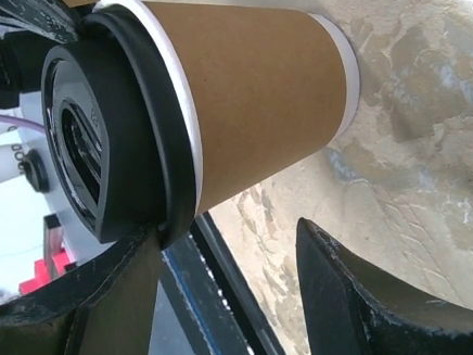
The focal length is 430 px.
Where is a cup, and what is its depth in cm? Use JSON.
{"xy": [239, 91], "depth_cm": 13.5}
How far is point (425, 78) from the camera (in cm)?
15.6
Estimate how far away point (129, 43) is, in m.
0.125
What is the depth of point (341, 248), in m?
0.113
